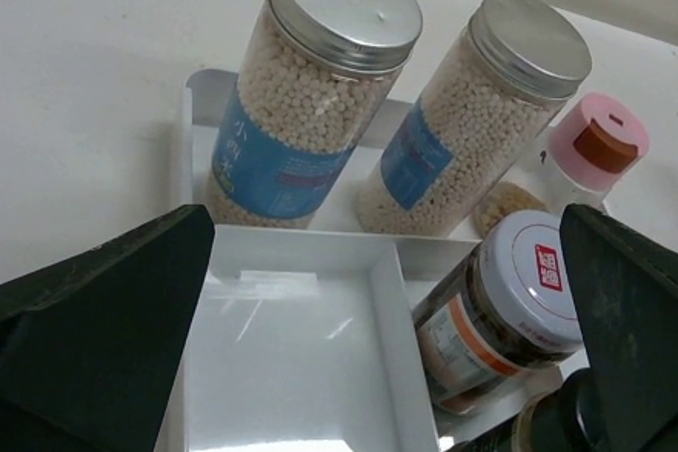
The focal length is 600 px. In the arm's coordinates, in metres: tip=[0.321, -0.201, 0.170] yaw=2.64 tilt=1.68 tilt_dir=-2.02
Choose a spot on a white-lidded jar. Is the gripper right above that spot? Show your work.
White-lidded jar: pixel (337, 31)
Spot straight below the gripper: (228, 436)
Error right in the picture ≈ -0.017 m, after correcting for the viewing angle (in raw pixels, the point is right of the landing spot)
Error up in the picture ≈ 0.079 m
Picture right, in the arm's axes = (cos(yaw), sin(yaw)) = (cos(2.64), sin(2.64)) = (-0.877, 0.481)
Picture up, in the arm's axes = (-sin(yaw), cos(yaw)) = (-0.481, -0.877)
Move = error right × picture right + error up × picture up = -0.017 × (-0.877, 0.481) + 0.079 × (-0.481, -0.877) = (-0.023, -0.077) m
New position = tip + move = (0.321, -0.201) + (-0.023, -0.077) = (0.298, -0.278) m
Length of the move = √((-0.023)² + (-0.077)²) = 0.080 m
Lined up (within 0.02 m)? 0.080 ≥ 0.02, so no
